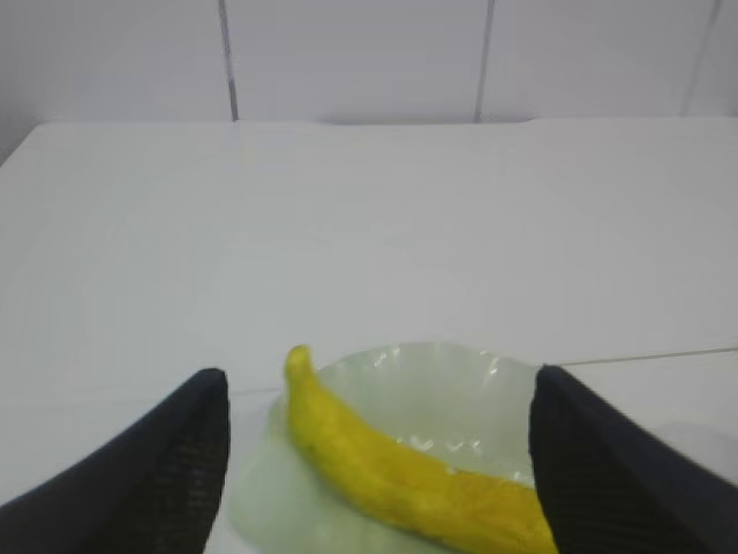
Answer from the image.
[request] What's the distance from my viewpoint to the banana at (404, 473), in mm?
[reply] 312mm
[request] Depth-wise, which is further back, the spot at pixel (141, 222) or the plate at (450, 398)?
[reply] the spot at pixel (141, 222)
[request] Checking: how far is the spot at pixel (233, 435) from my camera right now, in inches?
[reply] 14.8in
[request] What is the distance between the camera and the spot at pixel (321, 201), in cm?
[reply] 67.7cm
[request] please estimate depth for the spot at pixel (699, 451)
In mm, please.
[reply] 380mm
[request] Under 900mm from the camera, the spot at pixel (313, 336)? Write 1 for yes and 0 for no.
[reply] 1
